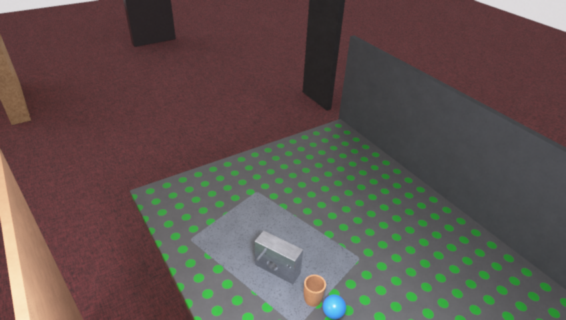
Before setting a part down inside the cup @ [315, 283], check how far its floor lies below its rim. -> Approx. 6 cm.
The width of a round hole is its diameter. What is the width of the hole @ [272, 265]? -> Approx. 3 cm.
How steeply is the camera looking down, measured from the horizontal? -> Approx. 38 deg.
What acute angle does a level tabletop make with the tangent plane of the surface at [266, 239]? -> Approx. 0 deg.
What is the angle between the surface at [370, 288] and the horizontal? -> Approx. 0 deg.
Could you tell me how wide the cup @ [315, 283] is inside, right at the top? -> Approx. 5 cm.
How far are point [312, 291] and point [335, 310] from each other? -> Approx. 10 cm.
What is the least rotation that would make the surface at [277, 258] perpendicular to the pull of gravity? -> Approx. 90 deg.
